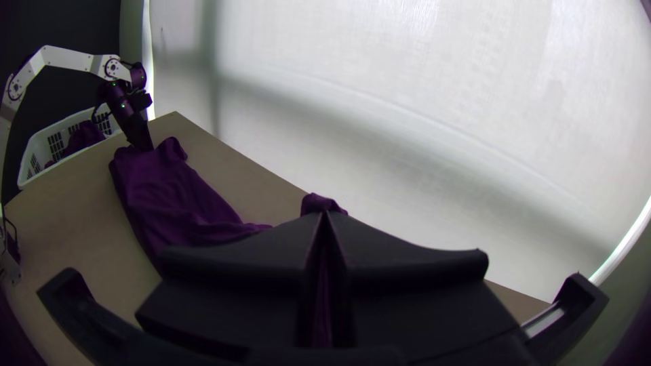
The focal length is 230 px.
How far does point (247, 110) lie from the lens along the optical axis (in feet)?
1.890

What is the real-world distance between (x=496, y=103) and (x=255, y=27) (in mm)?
511

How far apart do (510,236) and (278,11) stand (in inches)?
27.29

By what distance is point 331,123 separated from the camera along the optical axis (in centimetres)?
47.4

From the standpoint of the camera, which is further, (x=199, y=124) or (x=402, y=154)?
(x=199, y=124)

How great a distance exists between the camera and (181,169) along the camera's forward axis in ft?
1.299

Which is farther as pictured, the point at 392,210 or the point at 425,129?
the point at 392,210

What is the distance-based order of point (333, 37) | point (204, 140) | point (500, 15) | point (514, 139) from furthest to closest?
point (204, 140) → point (333, 37) → point (514, 139) → point (500, 15)

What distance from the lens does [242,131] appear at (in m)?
0.616

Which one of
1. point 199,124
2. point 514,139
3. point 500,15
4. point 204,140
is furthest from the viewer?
point 199,124

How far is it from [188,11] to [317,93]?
1.736 ft

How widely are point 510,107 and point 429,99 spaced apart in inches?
5.84

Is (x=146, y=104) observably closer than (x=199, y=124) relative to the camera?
Yes

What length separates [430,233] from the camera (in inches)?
18.00

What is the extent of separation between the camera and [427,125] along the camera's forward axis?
379 millimetres

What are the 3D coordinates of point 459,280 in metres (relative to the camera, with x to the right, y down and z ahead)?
(0.027, 0.026, 0.037)

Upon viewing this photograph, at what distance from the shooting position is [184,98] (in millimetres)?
705

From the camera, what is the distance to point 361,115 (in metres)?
0.435

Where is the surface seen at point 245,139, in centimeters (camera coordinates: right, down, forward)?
(-22.4, -4.3, 62.3)

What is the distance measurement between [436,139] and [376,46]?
19.3cm

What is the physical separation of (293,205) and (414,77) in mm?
319

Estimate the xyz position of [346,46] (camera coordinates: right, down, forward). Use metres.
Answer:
(0.036, -0.198, 0.390)

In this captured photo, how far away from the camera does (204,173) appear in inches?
17.86
